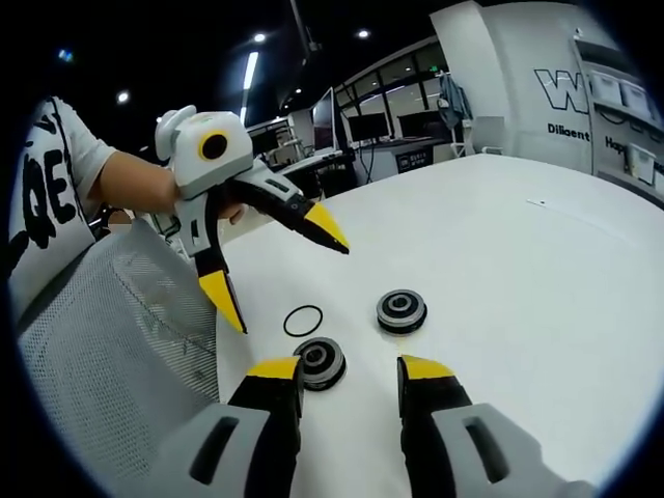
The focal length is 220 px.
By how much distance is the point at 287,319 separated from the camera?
0.223 metres

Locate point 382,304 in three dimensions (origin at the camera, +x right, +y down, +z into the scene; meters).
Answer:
(0.035, 0.043, 0.185)

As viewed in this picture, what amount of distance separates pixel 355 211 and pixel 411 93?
3.593 meters

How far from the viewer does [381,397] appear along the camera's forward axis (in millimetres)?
127

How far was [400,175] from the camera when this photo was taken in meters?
0.661

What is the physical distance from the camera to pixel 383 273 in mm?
253

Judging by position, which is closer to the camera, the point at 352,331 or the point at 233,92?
the point at 352,331

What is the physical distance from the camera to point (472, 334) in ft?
0.483

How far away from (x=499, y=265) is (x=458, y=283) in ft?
0.208

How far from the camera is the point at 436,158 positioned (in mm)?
2009

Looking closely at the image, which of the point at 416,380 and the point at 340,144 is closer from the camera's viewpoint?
the point at 416,380

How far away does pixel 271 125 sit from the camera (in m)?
4.205

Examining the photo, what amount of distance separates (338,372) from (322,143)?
82.9 centimetres

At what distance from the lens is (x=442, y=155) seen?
200.3cm

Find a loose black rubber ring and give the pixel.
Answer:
(302, 321)

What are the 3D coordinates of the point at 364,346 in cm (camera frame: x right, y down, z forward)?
(1.9, 7.6, 17.1)

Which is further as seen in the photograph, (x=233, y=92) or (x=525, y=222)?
(x=233, y=92)

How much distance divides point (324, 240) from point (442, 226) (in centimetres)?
21.6
